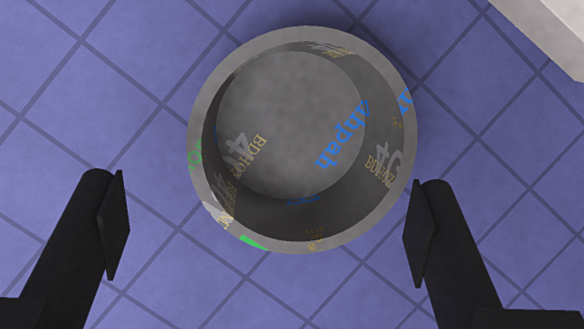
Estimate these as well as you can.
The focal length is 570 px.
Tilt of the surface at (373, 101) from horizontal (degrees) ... 77
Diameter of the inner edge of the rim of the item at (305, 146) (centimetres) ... 6.8
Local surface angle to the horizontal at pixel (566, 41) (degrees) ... 90
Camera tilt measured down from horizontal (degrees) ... 71
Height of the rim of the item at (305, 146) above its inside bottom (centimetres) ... 2.8
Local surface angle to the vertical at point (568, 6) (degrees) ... 90
